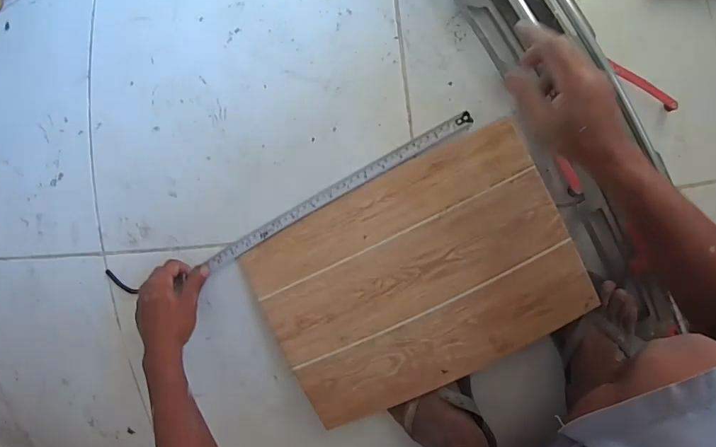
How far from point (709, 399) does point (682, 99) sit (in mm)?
540

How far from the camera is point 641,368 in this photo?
0.707 feet

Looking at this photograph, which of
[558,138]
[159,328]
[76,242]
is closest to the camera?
[558,138]

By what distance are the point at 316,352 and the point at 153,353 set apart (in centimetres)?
21.5

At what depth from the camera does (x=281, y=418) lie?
618 mm

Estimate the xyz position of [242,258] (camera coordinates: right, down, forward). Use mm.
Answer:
(-161, 49, 591)

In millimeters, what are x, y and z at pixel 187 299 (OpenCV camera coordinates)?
(-224, 102, 536)

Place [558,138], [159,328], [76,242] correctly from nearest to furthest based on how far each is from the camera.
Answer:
[558,138] < [159,328] < [76,242]

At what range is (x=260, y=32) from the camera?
21.78 inches

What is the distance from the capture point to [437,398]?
53.6 cm

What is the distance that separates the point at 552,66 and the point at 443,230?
0.247m

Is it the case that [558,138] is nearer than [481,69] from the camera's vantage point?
Yes

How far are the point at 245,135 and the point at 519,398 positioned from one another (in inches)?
21.25

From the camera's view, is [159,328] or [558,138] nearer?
[558,138]

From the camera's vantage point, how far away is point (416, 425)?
1.861 ft

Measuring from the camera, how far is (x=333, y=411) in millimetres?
558

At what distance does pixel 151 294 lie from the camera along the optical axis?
52.2 centimetres

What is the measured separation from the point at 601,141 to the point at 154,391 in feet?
1.829

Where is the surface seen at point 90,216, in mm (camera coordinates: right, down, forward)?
(-450, 0, 630)

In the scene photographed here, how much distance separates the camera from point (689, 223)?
318 mm

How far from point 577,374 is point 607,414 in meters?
0.368

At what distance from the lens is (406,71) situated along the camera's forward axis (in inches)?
21.21
